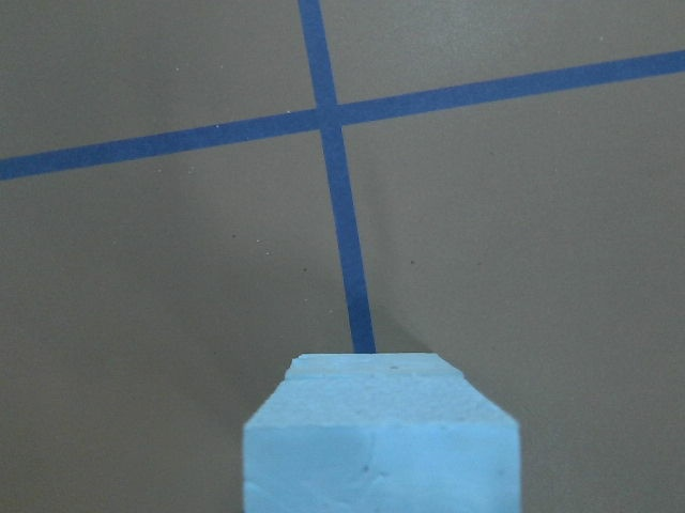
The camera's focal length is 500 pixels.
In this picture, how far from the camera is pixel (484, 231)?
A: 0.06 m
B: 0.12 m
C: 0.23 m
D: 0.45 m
C

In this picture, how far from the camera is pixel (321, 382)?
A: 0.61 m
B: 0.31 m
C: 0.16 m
C

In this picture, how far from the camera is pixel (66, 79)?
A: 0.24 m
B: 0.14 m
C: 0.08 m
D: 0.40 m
A

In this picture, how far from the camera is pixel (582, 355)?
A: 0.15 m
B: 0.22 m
B

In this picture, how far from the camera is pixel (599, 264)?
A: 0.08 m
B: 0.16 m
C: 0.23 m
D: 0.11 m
C

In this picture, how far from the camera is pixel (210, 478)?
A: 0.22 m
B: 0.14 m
A

